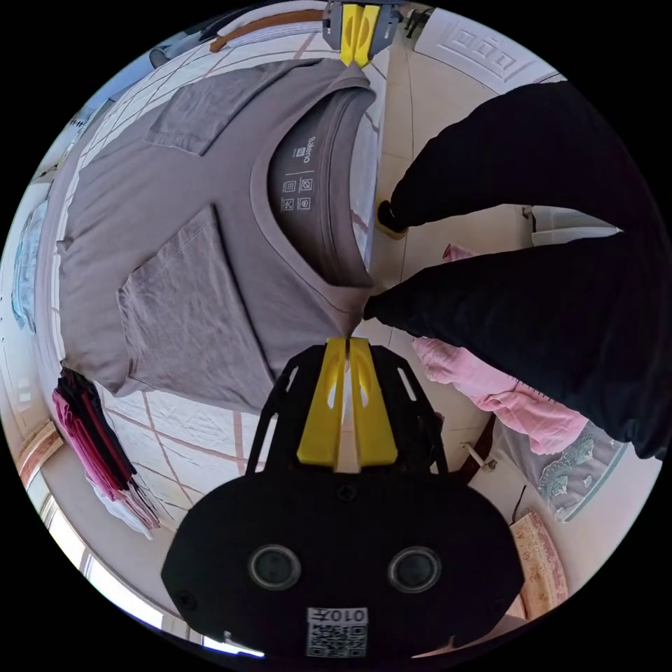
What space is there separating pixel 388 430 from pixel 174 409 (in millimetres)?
398

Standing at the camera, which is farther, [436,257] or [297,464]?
[436,257]

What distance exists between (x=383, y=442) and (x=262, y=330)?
219 millimetres

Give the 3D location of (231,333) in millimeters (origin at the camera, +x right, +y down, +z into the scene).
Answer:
(-144, -13, 243)

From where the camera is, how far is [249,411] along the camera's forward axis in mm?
278

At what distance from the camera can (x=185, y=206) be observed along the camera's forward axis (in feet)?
0.62

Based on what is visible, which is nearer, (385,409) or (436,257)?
(385,409)

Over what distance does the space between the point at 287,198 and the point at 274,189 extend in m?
0.02

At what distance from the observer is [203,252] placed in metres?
0.21

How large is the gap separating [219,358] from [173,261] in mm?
163

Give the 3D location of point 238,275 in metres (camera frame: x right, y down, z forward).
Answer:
(-0.129, -0.087, 0.226)

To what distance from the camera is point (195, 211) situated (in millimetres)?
195

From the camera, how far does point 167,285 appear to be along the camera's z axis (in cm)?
21.8

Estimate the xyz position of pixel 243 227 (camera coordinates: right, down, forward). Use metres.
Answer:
(-0.121, -0.147, 0.209)

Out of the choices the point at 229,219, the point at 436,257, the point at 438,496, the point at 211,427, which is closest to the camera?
the point at 438,496

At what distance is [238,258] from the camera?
220 millimetres

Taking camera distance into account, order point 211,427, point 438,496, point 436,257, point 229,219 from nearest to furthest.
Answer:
1. point 438,496
2. point 229,219
3. point 211,427
4. point 436,257

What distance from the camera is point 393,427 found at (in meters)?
0.07

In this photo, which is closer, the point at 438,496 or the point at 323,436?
the point at 438,496

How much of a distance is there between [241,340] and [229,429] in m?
0.18

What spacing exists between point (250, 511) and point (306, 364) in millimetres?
71

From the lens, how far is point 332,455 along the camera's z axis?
63 mm

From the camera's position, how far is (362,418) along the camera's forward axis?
0.07 metres
